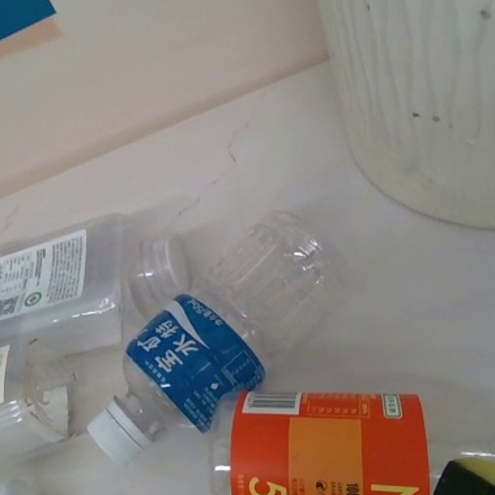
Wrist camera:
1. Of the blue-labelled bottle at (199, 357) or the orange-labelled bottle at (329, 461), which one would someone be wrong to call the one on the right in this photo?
the blue-labelled bottle
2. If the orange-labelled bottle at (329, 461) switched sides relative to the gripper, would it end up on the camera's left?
yes
